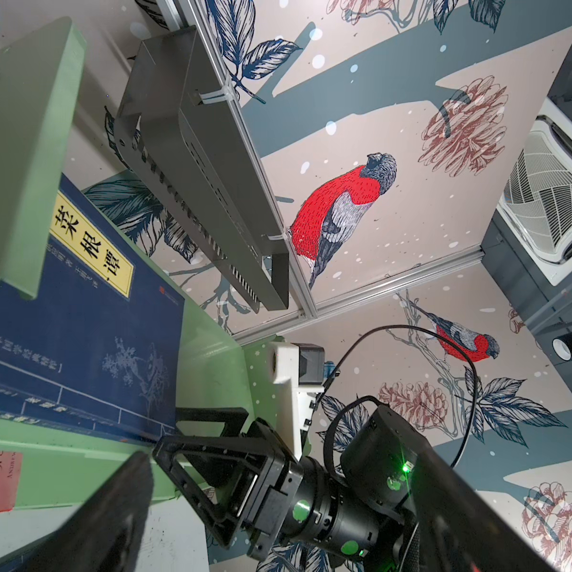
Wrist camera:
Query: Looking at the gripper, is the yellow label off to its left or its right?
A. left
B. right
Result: A.
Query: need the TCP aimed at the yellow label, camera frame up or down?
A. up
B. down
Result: A.
